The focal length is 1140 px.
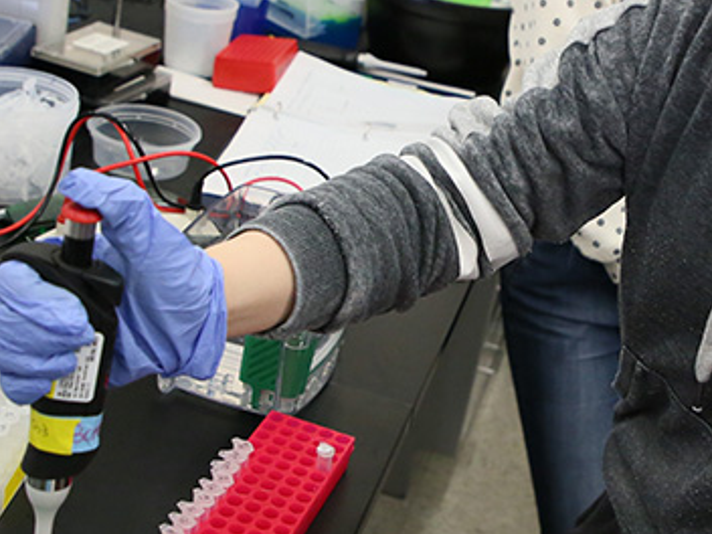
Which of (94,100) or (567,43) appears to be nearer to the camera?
(567,43)

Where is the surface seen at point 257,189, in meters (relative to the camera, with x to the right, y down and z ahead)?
(-0.11, -0.10, 1.42)

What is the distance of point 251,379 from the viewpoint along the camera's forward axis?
1.12m

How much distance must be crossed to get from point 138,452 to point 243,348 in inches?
5.0

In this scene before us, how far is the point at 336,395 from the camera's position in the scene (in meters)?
1.20

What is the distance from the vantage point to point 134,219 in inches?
32.1

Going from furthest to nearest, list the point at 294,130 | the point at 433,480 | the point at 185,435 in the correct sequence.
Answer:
the point at 433,480 → the point at 294,130 → the point at 185,435

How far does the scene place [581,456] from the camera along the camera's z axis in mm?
1451

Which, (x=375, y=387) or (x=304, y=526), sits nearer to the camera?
(x=304, y=526)

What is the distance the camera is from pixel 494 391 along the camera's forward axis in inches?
112

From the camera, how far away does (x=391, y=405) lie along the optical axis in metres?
1.20

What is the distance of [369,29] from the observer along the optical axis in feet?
6.44

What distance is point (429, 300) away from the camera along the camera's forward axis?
54.7 inches

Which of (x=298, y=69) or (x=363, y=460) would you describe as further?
(x=298, y=69)

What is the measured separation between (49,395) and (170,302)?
103mm

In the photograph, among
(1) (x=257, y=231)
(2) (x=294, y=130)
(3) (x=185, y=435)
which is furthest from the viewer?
(2) (x=294, y=130)

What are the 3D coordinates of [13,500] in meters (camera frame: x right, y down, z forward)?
(-0.27, 0.19, 1.01)

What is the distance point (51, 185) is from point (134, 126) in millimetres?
171

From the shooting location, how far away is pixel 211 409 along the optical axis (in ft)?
3.78

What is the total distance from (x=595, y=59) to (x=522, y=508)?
1.60 m

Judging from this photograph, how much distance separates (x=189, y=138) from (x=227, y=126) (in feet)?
0.50

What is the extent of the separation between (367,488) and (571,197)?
1.07 ft

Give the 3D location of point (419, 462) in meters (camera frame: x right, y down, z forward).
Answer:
(0.14, 0.41, 2.47)
